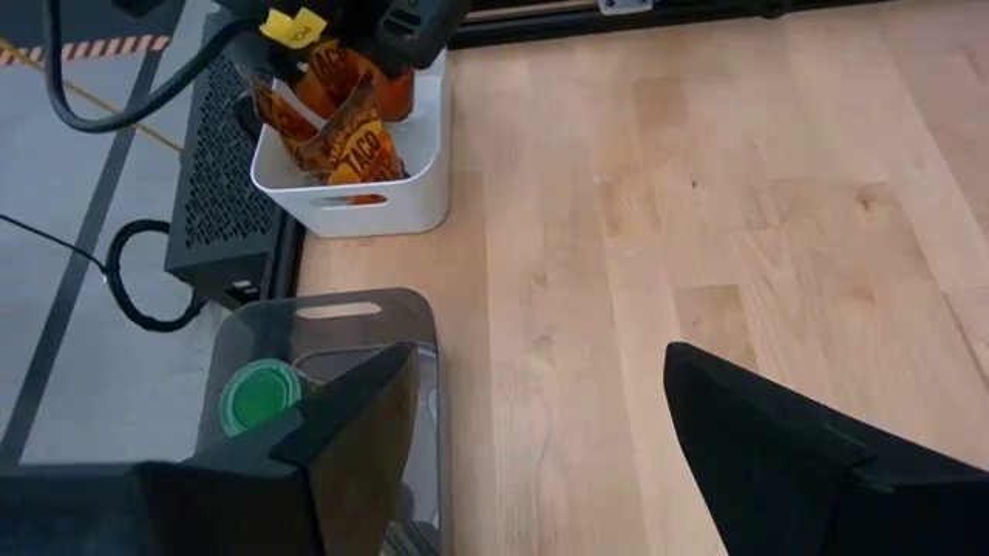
Input: How much do the fingers need to go left or right to get in line with the dark grey bin at pixel [348, 315]? A rough figure will do.
Output: left: 4 inches
Input: Along the approach axis, how far is the dark grey bin at pixel [348, 315] ahead of the jaws? A rough figure will do.
Output: 8 inches
